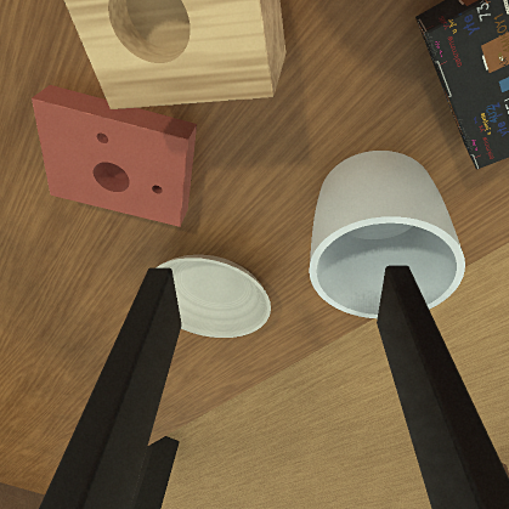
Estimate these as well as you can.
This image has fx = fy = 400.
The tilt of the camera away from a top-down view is 47 degrees.
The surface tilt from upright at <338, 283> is 1 degree.
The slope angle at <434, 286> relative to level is 90 degrees.
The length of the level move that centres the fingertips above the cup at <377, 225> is 0.078 metres.
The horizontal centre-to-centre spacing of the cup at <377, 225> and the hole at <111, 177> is 0.167 metres.
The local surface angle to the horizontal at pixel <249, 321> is 53 degrees.
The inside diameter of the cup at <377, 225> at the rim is 0.072 metres.
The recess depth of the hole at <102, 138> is 0.003 metres.
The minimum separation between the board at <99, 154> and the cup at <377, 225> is 0.082 metres.
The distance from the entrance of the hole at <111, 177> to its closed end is 0.013 metres.
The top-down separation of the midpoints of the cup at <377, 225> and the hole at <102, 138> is 0.169 metres.
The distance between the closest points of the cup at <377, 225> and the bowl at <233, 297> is 0.063 metres.
